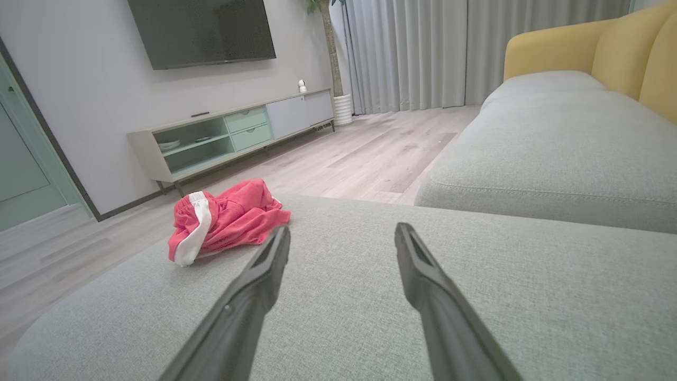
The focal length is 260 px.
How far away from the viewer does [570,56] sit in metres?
1.937

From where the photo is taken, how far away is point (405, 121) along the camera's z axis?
299.6 cm

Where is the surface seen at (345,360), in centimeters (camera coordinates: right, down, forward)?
(0.5, 11.3, 19.8)

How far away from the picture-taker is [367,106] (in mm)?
4032

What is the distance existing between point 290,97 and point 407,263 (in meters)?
2.750

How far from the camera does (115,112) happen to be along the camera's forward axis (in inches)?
68.36

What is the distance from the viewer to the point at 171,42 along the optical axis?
186.4 cm

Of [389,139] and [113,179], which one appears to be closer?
[113,179]

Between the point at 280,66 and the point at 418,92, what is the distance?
185.5 centimetres

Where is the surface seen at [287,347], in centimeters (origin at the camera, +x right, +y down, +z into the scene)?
(-4.3, 11.4, 21.8)

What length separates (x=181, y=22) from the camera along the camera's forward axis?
189.6 centimetres

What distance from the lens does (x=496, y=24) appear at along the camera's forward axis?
2.777 m

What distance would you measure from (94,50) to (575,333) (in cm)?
250.0

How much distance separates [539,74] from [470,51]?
143.1 cm

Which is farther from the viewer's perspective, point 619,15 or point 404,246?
point 619,15

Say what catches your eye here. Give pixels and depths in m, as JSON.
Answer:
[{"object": "low cabinet", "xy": [227, 138], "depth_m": 2.124}]

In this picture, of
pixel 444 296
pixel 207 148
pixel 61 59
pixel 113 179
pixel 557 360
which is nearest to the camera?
pixel 444 296

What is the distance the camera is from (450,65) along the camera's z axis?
3198 millimetres
